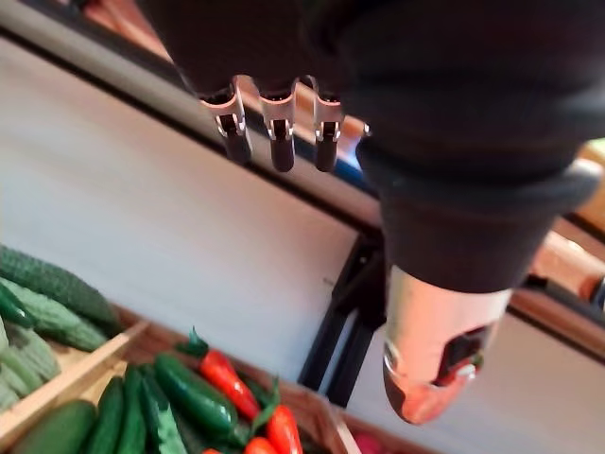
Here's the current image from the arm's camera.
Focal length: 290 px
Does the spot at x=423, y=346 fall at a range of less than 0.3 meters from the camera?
Yes.
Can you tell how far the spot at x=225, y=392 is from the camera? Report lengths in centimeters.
I'd estimate 40.2 centimeters.
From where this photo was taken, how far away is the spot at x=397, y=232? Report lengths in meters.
0.087 meters, roughly.
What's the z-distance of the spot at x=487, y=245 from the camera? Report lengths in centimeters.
That's 7.5 centimeters.
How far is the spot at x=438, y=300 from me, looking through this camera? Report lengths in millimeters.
I'd estimate 96 millimeters.
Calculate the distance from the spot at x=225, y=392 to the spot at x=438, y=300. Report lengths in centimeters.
Somewhere around 39.9 centimeters.
